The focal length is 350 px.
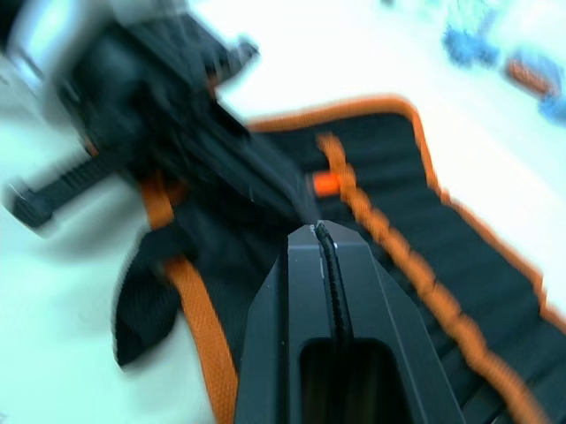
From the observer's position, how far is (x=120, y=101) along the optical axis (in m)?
0.117

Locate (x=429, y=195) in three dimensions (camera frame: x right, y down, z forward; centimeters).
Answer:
(8.6, -0.8, 20.4)

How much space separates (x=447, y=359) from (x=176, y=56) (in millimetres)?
152

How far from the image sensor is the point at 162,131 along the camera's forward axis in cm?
13.0

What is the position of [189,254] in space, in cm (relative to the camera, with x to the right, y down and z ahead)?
(-3.6, 1.8, 13.4)

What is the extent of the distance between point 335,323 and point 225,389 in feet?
0.216

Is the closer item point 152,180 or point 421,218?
point 152,180

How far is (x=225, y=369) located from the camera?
113mm

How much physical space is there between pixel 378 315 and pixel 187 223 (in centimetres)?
9.8

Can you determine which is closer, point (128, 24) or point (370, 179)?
point (128, 24)

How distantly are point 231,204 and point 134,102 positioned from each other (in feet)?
0.168

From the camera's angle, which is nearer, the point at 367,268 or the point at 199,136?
the point at 367,268

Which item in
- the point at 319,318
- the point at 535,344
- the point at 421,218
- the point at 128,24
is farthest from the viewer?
the point at 421,218

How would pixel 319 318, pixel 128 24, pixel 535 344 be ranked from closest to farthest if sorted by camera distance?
pixel 319 318 < pixel 128 24 < pixel 535 344

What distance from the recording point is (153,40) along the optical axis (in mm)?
118

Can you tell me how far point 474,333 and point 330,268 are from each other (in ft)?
0.350

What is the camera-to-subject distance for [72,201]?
0.121m

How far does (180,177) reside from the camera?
5.64 inches

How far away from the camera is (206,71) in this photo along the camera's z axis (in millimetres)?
128

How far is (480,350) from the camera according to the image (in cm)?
13.7

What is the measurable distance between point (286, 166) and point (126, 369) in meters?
0.091

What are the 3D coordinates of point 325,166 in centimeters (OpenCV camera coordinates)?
(2.3, -2.3, 19.2)

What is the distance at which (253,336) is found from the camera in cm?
6.1
